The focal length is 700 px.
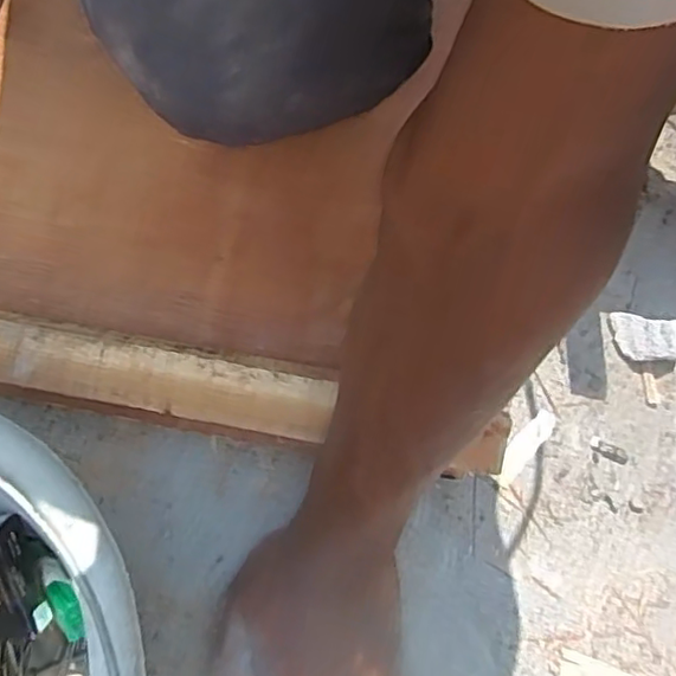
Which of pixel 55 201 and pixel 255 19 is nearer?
pixel 255 19

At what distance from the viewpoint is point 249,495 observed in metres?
0.470

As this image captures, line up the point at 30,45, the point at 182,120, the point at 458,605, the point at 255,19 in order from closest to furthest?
the point at 255,19 → the point at 182,120 → the point at 30,45 → the point at 458,605

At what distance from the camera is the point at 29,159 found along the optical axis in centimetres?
42.7

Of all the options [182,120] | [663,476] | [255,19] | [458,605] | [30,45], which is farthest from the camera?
[663,476]

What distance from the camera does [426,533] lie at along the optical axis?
0.481 metres

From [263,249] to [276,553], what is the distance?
18.7 centimetres

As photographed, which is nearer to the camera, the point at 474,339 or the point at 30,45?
the point at 474,339

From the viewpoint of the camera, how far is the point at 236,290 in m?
0.455

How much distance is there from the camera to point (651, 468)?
0.516m

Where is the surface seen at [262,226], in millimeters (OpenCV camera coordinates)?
(-50, -73, 447)

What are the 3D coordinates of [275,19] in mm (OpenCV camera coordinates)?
(-20, -100, 212)

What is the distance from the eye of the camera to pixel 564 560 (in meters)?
0.486

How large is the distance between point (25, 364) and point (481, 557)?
313mm

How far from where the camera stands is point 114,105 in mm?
425

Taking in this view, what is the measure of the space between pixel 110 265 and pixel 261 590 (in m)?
0.218

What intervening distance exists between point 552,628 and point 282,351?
0.245 m

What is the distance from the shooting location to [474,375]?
27.6cm

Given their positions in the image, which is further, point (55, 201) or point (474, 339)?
point (55, 201)

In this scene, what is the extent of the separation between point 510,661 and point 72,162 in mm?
418

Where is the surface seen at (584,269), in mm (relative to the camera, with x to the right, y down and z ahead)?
(81, -24, 240)

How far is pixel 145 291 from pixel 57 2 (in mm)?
192

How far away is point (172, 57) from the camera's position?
0.223m
